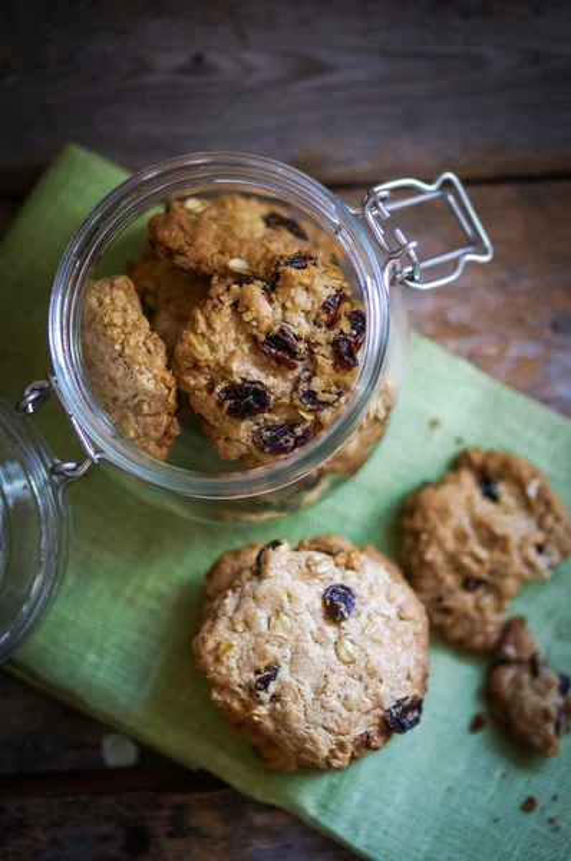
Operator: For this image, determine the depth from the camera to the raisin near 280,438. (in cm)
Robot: 35.2cm
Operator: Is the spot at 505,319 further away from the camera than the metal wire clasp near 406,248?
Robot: Yes
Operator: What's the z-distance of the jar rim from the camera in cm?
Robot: 37.3cm
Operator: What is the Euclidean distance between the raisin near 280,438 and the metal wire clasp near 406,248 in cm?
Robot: 6.9cm
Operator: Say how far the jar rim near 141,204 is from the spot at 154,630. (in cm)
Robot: 15.0cm
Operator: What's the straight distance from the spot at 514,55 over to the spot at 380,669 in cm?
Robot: 24.6cm
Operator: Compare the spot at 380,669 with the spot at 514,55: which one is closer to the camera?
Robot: The spot at 380,669
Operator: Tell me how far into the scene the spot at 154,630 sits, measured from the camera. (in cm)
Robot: 42.3cm
